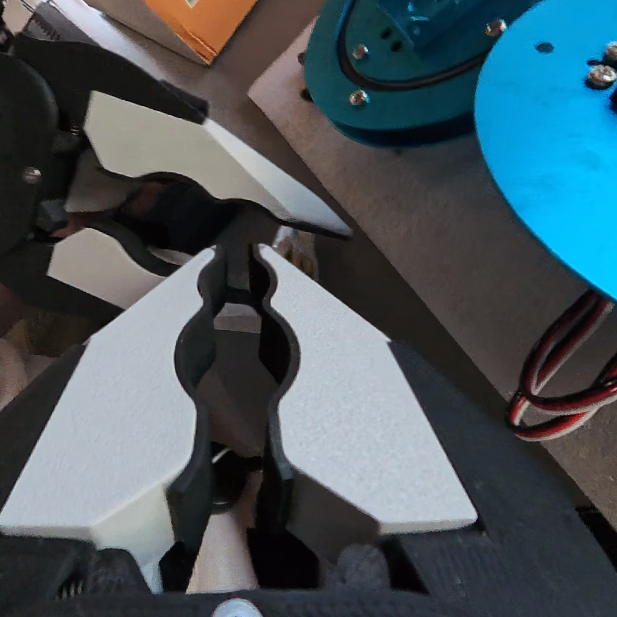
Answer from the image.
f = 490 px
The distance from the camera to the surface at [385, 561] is 0.06m.
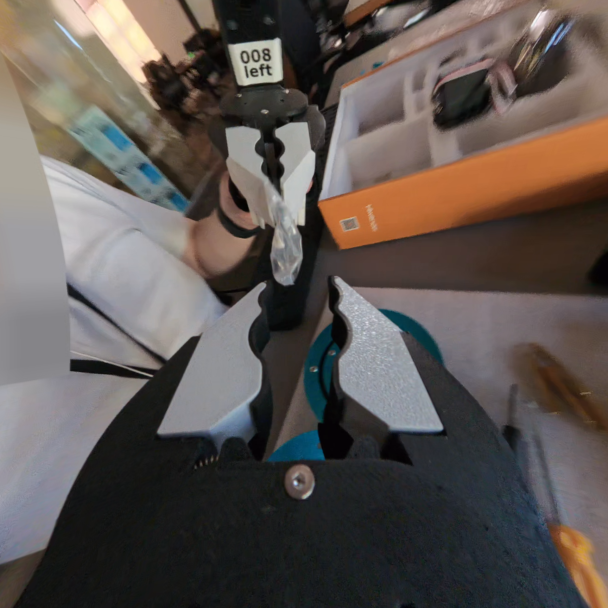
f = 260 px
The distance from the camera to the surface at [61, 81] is 1.96m.
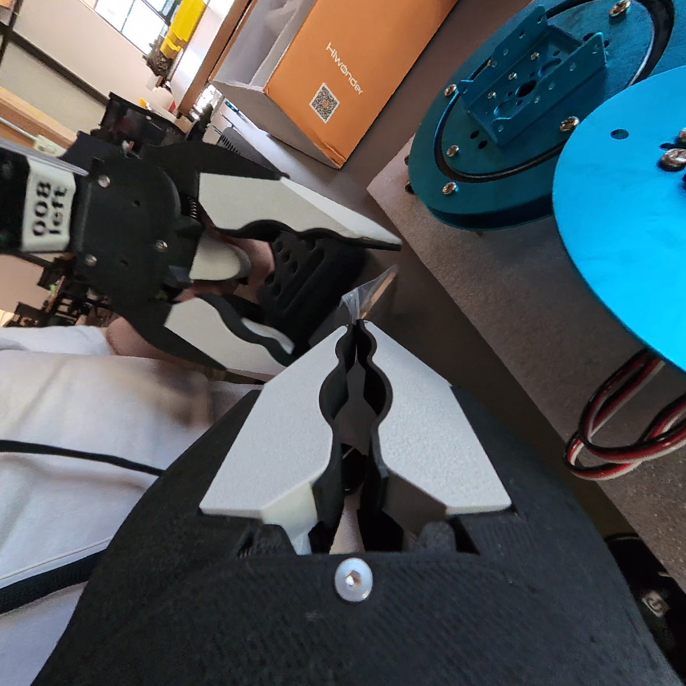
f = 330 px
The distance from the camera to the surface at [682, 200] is 0.07m.
